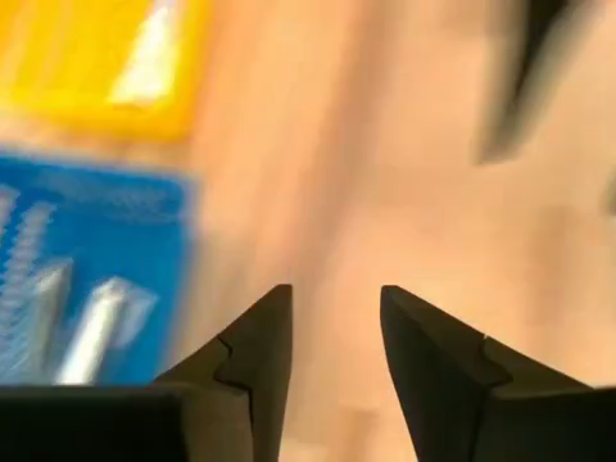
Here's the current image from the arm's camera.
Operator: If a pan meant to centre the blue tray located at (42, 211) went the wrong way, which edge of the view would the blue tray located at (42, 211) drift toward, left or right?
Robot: left
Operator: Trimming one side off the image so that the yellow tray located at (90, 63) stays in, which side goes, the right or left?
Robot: right
